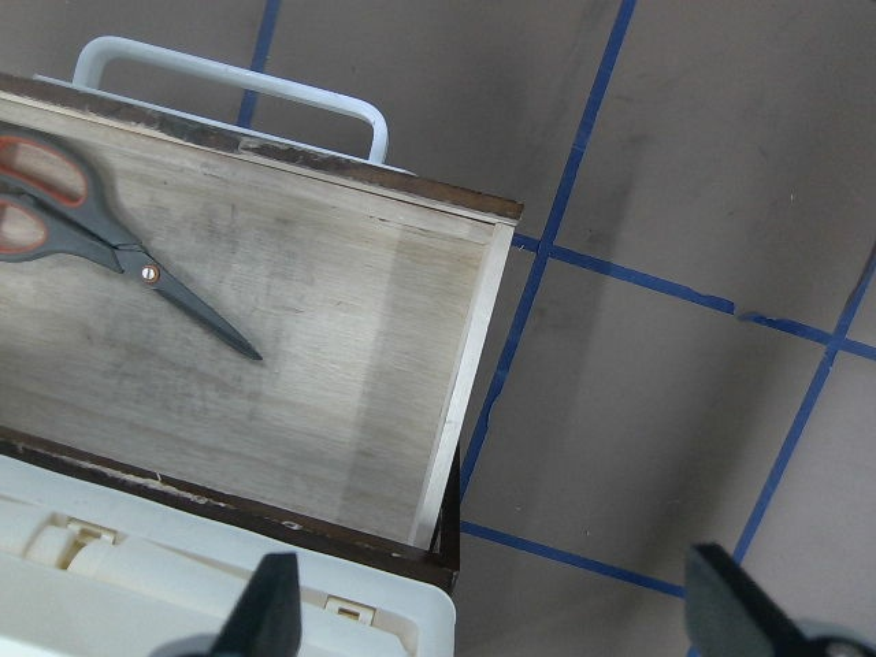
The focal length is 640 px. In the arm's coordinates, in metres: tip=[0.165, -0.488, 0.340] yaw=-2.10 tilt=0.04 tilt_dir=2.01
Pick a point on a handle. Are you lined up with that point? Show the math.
Handle: pixel (37, 164)
Going straight down, the gripper lands at: (473, 395)
Gap right in the image: about -0.247 m
Gap up in the image: about 0.131 m
Image right, in the arm's axes = (cos(yaw), sin(yaw)) = (cos(-2.10), sin(-2.10)) = (-0.505, -0.863)
Image up, in the arm's axes = (-sin(yaw), cos(yaw)) = (0.863, -0.505)
Move = gap right * image right + gap up * image up = -0.247 * (-0.505, -0.863) + 0.131 * (0.863, -0.505) = (0.238, 0.147) m
Goal = tip + move = (0.165, -0.488) + (0.238, 0.147) = (0.403, -0.341) m
Length of the move = sqrt(0.238^2 + 0.147^2) = 0.280 m
Lined up (within 0.02 m)? 0.280 >= 0.02, so no
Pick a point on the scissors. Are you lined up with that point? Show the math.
Scissors: pixel (56, 211)
Going straight down, the gripper lands at: (473, 395)
Gap right in the image: about -0.236 m
Gap up in the image: about 0.104 m
Image right, in the arm's axes = (cos(yaw), sin(yaw)) = (cos(-2.10), sin(-2.10)) = (-0.505, -0.863)
Image up, in the arm's axes = (-sin(yaw), cos(yaw)) = (0.863, -0.505)
Move = gap right * image right + gap up * image up = -0.236 * (-0.505, -0.863) + 0.104 * (0.863, -0.505) = (0.209, 0.151) m
Goal = tip + move = (0.165, -0.488) + (0.209, 0.151) = (0.374, -0.337) m
Length of the move = sqrt(0.209^2 + 0.151^2) = 0.258 m
Lined up (within 0.02 m)? 0.258 >= 0.02, so no
